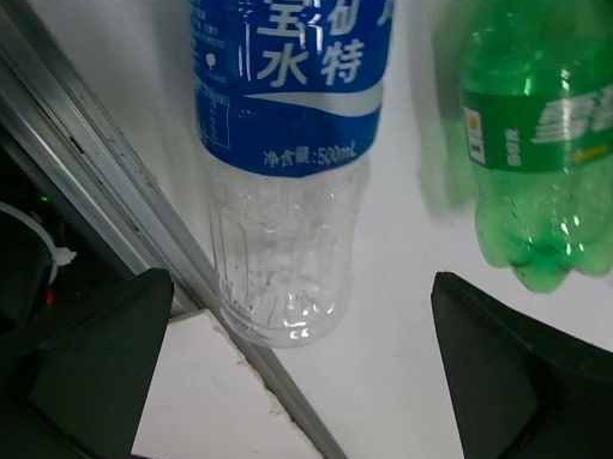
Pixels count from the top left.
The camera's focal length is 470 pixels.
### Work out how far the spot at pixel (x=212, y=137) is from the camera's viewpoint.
15.1cm.

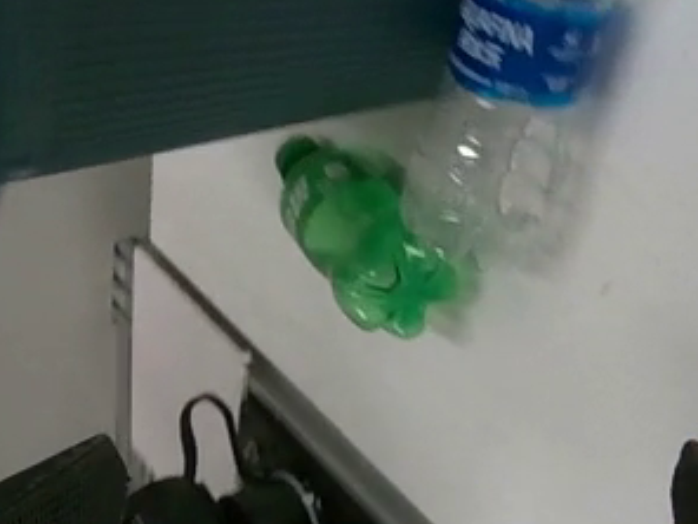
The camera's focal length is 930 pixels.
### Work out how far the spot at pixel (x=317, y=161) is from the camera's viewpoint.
50.6cm.

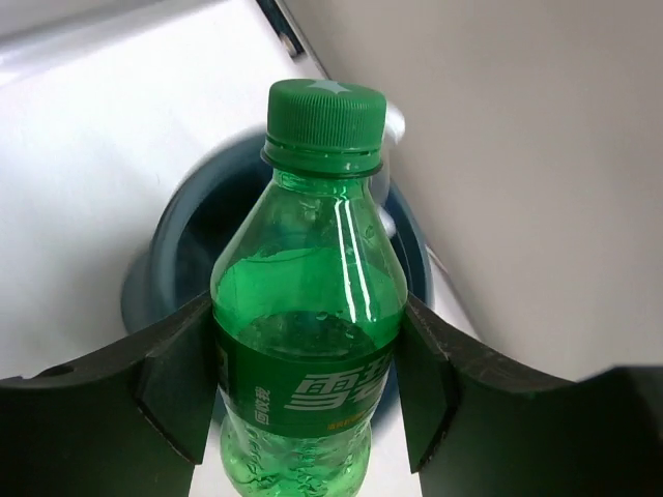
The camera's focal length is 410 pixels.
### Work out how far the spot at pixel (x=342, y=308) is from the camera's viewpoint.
10.7cm.

